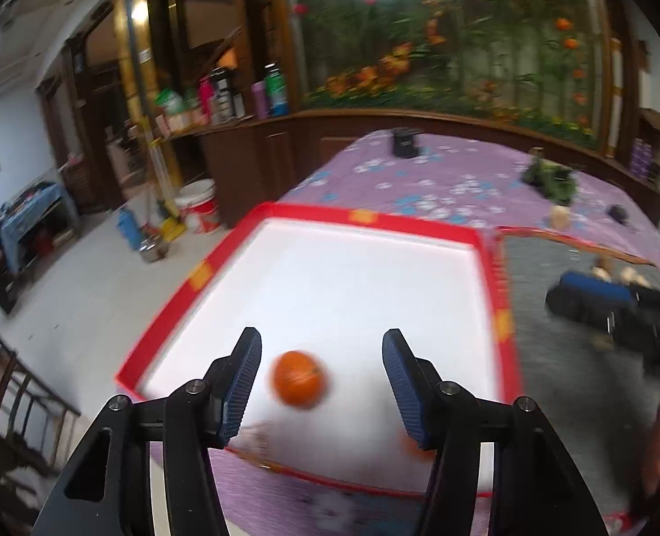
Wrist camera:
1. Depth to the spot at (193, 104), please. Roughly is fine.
5 ft
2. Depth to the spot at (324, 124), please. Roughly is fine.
4 ft
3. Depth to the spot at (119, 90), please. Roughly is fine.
9 ft
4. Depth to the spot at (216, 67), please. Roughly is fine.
5 ft
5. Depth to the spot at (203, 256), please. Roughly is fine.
5 ft
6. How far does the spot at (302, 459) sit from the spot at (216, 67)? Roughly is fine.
7 ft
